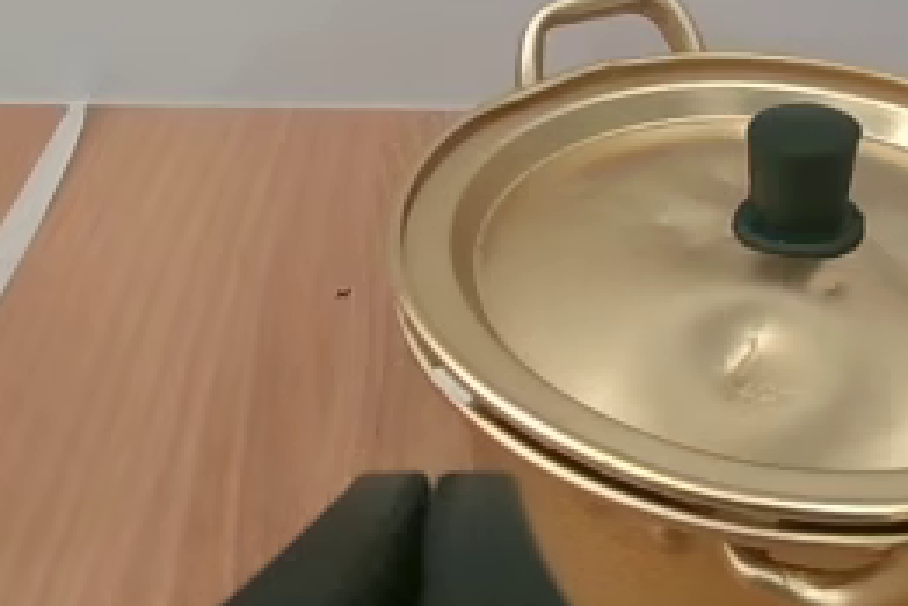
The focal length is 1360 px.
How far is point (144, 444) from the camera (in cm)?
34.0
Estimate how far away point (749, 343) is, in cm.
26.2
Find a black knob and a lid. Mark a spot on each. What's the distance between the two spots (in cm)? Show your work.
Black knob: pixel (801, 214), depth ≈ 27.8 cm
Lid: pixel (770, 287), depth ≈ 27.3 cm
Offset across the image ≈ 1.6 cm
Depth offset = 27.8 - 27.3 = 0.5 cm
Total distance = sqrt(offset across the image^2 + depth offset^2) = sqrt(1.6^2 + 0.5^2) = 1.7 cm
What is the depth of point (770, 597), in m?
0.242
